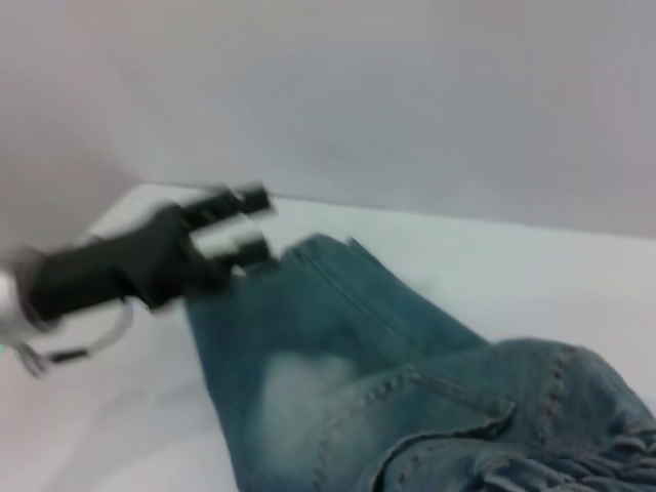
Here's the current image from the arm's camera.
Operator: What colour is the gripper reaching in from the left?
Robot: The gripper is black.
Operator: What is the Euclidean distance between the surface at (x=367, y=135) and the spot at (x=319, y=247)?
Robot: 12.4 cm
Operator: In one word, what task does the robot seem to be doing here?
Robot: Folding
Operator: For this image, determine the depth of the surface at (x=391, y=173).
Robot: 56.1 cm
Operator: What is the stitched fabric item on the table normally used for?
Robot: Wearing as clothing
